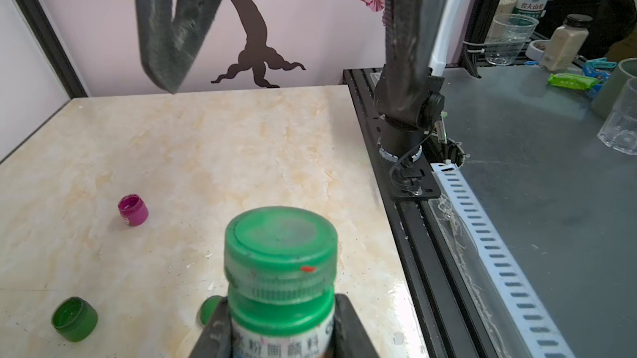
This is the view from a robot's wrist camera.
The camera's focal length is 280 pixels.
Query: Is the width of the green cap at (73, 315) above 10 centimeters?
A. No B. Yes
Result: A
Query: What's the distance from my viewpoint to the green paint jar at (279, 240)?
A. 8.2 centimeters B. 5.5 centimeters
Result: A
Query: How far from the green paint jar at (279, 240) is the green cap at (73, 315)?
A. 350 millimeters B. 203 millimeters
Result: A
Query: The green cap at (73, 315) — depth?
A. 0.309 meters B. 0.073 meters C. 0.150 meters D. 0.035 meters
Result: A
